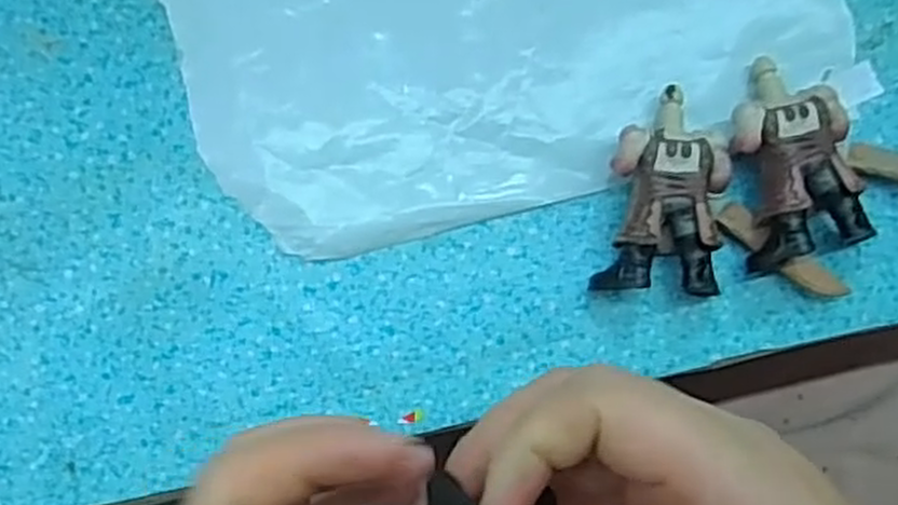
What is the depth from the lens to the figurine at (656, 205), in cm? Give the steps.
Edge pixels: (670, 84), (648, 287)
True size across the view: about 6.1 cm
Apparent size = sqrt((670 - 648)^2 + (287 - 84)^2) = 204 px
Focal length: about 860 px
Distance = focal length * true size / apparent size = 860 * 6.1 / 204 = 25.7 cm
